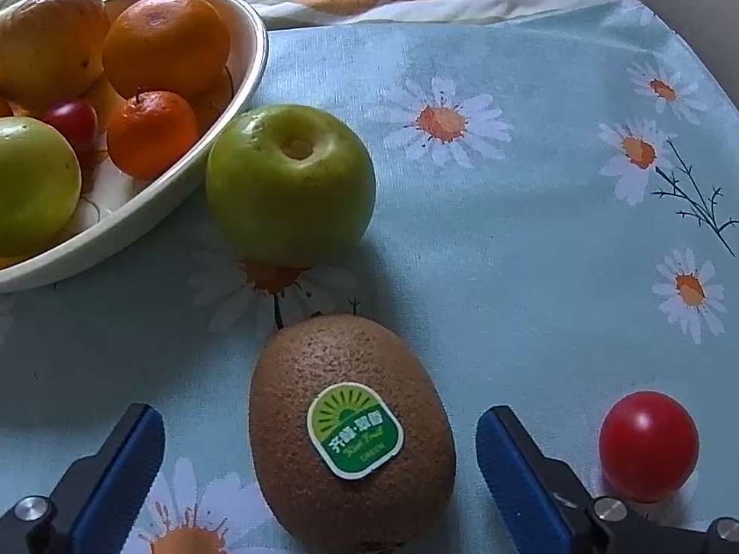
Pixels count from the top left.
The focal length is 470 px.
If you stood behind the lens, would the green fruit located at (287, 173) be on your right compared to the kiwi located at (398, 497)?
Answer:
no
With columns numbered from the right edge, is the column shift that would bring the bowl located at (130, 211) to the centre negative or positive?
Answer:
negative
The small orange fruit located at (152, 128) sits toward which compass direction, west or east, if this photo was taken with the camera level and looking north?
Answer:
west
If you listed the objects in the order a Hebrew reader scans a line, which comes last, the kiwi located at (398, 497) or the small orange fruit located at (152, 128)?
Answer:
the small orange fruit
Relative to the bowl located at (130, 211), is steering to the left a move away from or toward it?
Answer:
toward
